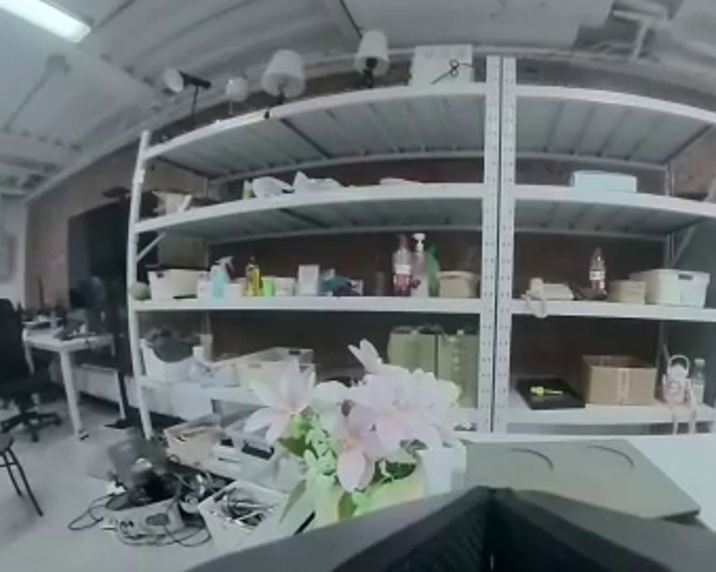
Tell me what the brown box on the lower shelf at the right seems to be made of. It seems to be made of cardboard.
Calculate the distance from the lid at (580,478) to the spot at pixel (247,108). Roughly 2.84 m.
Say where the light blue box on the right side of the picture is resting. On a shelf of the rack
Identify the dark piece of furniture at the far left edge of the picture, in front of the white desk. It is a black office chair on wheels.
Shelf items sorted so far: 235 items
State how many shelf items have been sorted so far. 235 items
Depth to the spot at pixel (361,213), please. Roughly 1.54 m.
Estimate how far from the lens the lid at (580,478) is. Roughly 0.24 m.
